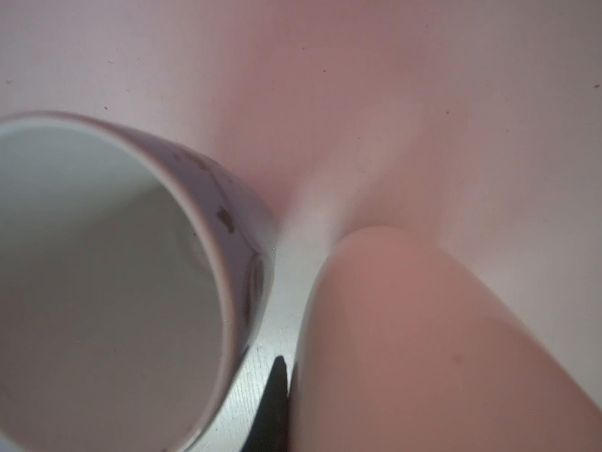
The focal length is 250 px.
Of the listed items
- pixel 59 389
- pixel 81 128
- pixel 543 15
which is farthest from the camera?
pixel 543 15

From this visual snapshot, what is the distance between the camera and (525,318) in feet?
0.476

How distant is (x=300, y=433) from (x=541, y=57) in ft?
0.607

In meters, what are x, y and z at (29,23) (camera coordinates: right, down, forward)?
(-0.170, -0.119, 0.152)

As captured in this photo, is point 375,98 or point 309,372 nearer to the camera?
point 309,372

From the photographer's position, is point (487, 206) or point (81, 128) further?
point (487, 206)

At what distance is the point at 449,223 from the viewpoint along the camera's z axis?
5.58 inches

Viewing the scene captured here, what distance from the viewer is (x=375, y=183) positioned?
0.465 feet

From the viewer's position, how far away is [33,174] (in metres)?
0.063

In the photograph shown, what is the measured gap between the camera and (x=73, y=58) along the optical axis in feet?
0.498

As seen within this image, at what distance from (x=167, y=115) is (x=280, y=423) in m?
0.159

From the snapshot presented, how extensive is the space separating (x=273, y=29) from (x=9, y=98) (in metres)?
0.179

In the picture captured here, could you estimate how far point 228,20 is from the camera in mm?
140

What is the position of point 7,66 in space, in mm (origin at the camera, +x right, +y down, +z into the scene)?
(-190, -97, 157)

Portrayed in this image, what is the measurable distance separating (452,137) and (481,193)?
3.2cm

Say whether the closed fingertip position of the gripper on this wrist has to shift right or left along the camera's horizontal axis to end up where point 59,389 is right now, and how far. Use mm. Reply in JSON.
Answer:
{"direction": "left", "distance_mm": 67}

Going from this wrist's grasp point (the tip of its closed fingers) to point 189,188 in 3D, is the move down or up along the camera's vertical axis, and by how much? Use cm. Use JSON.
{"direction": "up", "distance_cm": 5.7}

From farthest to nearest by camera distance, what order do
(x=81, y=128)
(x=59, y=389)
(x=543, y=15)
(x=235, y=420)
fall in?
(x=235, y=420), (x=543, y=15), (x=59, y=389), (x=81, y=128)

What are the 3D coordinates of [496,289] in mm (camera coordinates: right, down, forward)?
(109, 33, 144)

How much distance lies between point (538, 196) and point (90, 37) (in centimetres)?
27.0

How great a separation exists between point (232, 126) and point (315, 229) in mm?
74

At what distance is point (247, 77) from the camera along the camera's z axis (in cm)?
14.3

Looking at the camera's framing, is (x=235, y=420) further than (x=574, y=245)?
Yes

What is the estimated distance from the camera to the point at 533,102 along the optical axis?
0.130 meters

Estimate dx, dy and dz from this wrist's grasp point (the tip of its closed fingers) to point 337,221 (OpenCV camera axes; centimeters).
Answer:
(2.4, -5.2, 5.1)

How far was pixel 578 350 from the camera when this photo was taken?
14.5cm

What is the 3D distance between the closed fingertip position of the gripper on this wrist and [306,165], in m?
0.096
